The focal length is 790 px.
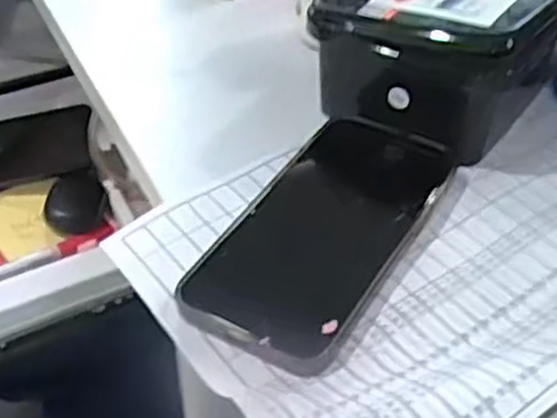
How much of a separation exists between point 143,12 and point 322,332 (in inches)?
13.41

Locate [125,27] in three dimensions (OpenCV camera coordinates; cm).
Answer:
(-10.9, -13.0, 56.4)

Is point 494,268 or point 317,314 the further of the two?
point 494,268

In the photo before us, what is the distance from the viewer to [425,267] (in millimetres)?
383

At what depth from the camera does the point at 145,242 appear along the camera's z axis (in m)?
0.397

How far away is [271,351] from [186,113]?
19.5 cm

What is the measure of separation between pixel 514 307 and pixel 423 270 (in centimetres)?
4.6

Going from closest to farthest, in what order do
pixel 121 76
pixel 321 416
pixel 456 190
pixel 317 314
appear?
1. pixel 321 416
2. pixel 317 314
3. pixel 456 190
4. pixel 121 76

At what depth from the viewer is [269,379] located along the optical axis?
33.5cm

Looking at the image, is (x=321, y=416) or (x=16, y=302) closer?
(x=321, y=416)

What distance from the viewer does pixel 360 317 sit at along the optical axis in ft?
1.171

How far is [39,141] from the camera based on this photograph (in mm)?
1031

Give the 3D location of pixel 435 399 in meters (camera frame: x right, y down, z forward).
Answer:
(0.062, 0.076, 0.312)

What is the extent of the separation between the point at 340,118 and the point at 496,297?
15.0 centimetres

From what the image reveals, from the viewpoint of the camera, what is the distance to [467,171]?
43.4cm

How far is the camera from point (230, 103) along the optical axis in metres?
0.494

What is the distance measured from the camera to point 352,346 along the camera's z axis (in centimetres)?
34.7

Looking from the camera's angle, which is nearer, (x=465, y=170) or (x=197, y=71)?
(x=465, y=170)

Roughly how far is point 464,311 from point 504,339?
2.3 cm

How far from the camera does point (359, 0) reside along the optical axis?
1.441 ft

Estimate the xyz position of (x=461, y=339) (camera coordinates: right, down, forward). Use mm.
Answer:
(82, 58, 350)

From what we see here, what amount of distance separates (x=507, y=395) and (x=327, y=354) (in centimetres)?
7.5

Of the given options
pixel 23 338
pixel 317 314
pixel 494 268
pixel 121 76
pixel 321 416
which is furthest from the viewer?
pixel 23 338
